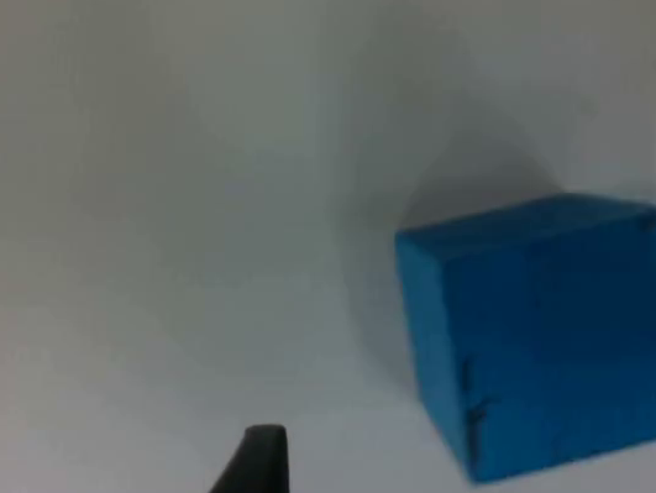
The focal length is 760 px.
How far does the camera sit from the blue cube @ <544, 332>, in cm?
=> The blue cube @ <544, 332> sits about 16.0 centimetres away.
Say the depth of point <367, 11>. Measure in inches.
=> Roughly 7.9 inches from the viewpoint.
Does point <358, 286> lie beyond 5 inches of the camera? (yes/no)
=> yes
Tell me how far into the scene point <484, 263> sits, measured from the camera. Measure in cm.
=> Maybe 15.8 centimetres.
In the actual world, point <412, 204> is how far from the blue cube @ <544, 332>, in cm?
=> Around 6.0 centimetres, point to point.
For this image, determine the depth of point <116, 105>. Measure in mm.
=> About 198 millimetres from the camera.
